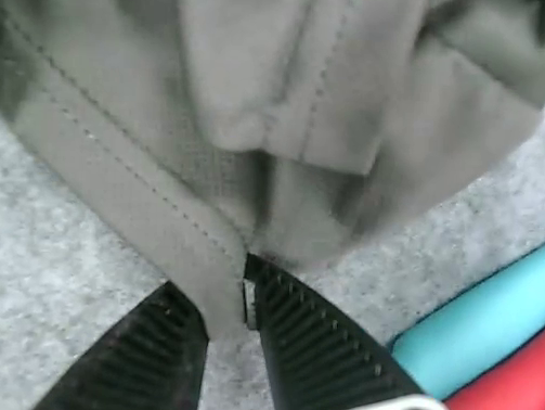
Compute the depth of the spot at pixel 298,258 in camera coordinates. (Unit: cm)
13.4 centimetres

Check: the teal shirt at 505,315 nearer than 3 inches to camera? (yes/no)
no

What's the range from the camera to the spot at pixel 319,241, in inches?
5.2 inches

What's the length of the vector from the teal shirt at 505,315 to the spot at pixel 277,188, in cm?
8.4 centimetres

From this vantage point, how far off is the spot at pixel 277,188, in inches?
4.8 inches

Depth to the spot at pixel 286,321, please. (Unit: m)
0.104 metres

